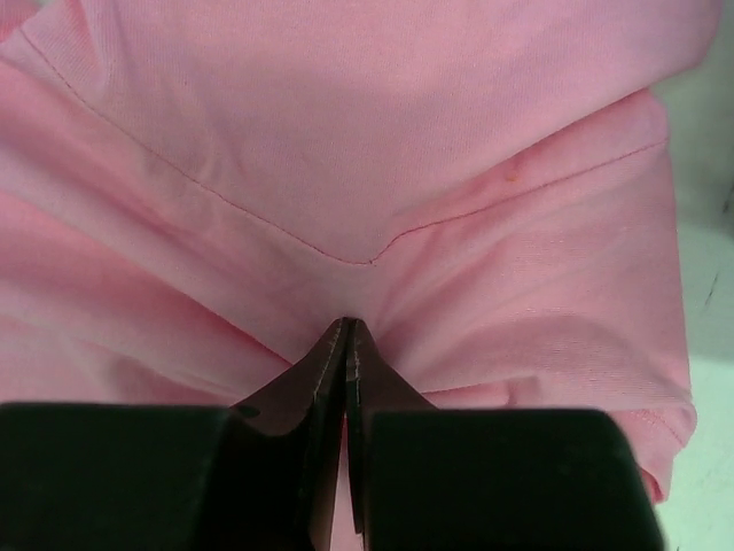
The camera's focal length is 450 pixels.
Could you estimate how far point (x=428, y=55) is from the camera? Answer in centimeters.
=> ~13.0 centimeters
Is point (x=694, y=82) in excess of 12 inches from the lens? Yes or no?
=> no
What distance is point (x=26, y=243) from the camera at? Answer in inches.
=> ~5.3 inches
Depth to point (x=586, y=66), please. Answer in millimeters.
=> ~128 millimeters
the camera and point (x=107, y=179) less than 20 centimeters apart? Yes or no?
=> yes
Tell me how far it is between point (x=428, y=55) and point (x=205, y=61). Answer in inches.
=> ~2.5 inches
